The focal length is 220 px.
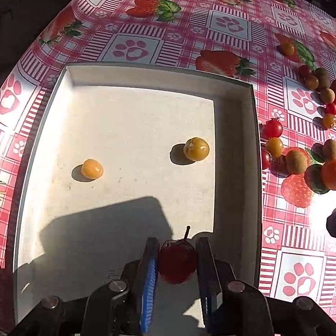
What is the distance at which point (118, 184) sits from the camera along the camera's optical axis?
0.209 m

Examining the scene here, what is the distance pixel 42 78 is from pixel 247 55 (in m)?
0.283

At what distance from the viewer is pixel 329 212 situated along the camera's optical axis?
0.221 meters

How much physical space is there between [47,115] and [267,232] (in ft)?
0.830

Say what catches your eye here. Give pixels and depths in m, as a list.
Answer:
- white tray [252,156]: 0.210 m

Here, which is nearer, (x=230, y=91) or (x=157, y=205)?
(x=157, y=205)

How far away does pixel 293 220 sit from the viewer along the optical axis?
215 millimetres

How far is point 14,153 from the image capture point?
203mm

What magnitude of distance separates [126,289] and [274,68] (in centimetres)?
33.9

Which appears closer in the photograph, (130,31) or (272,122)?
(272,122)

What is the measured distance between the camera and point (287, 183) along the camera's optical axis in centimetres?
22.8

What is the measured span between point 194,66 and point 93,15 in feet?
0.624

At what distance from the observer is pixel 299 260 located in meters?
0.200

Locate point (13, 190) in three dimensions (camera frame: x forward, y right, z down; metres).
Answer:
(0.195, -0.164, 0.020)

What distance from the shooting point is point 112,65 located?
0.719 feet

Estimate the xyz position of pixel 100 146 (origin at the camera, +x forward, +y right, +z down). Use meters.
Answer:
(0.220, -0.068, -0.022)

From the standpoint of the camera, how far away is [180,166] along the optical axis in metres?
0.220

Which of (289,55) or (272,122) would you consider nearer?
(272,122)
